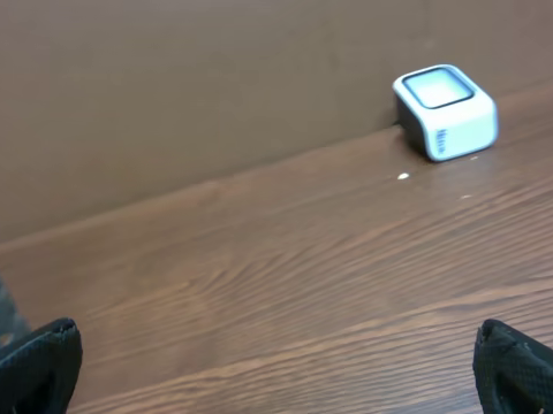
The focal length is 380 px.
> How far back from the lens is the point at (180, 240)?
around 48.5 centimetres
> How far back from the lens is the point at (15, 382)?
around 7.2 centimetres
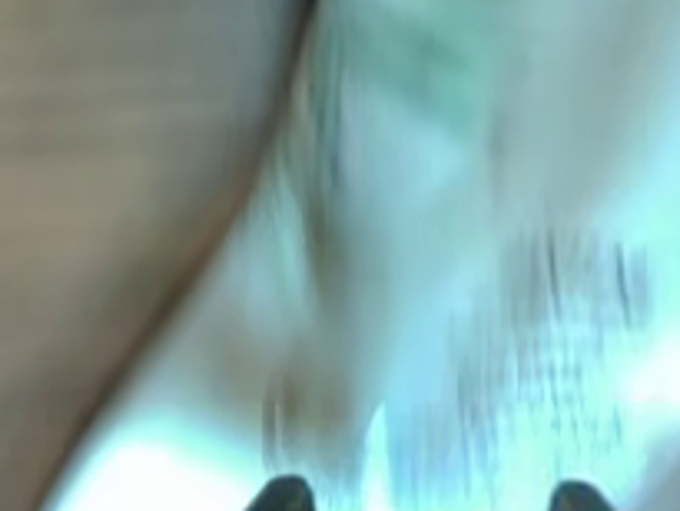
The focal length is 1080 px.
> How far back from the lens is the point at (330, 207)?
around 13.4 centimetres
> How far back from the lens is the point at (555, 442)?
around 15.2 centimetres
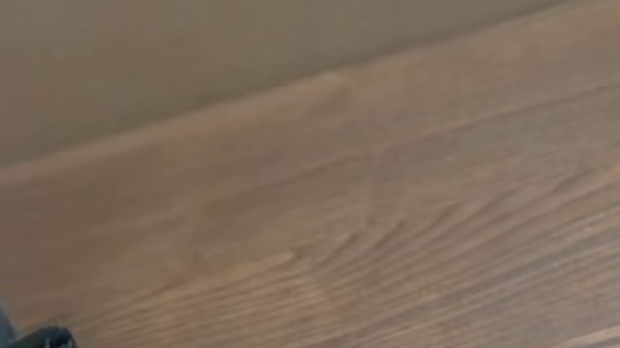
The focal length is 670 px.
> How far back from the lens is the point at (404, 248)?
around 38.4 centimetres
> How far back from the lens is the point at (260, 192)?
around 49.3 centimetres
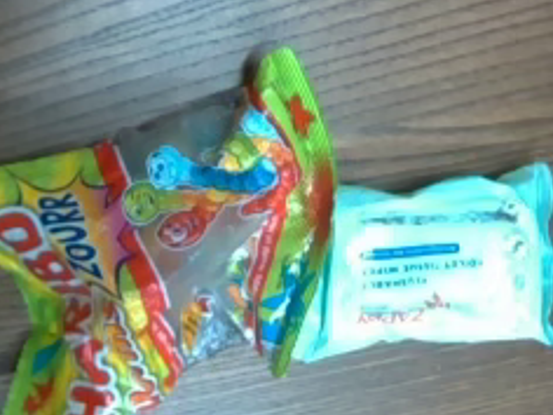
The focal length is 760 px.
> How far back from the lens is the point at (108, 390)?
around 30.0 centimetres
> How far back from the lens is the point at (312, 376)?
around 37.5 centimetres
